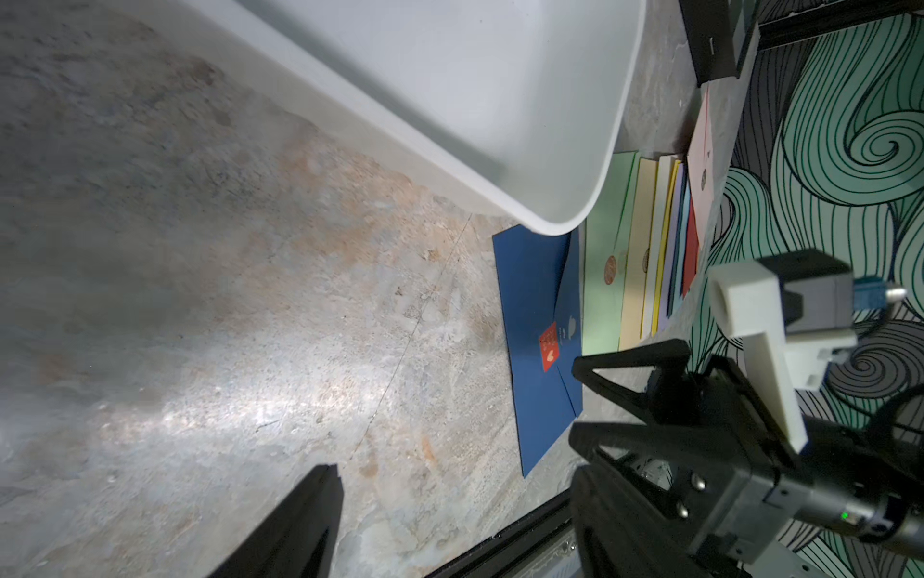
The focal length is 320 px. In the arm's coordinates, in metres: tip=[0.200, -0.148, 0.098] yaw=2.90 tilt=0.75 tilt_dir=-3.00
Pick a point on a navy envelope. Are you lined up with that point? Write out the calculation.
Navy envelope: at (532, 300)
Going straight down, the gripper lands at: (335, 368)
Gap right in the picture ≈ 0.163 m
Gap up in the picture ≈ 0.008 m
Picture right, in the arm's axes = (cos(yaw), sin(yaw)) = (cos(2.90), sin(2.90)) = (-0.971, 0.239)
Picture up, in the arm's axes = (-sin(yaw), cos(yaw)) = (-0.239, -0.971)
Move = gap right × picture right + gap up × picture up = 0.163 × (-0.971, 0.239) + 0.008 × (-0.239, -0.971) = (-0.160, 0.031) m
Goal = tip + move = (0.200, -0.148) + (-0.160, 0.031) = (0.040, -0.117) m
Length of the move = √((-0.160)² + 0.031²) = 0.163 m
Lined up (within 0.02 m)? 0.163 ≥ 0.02, so no
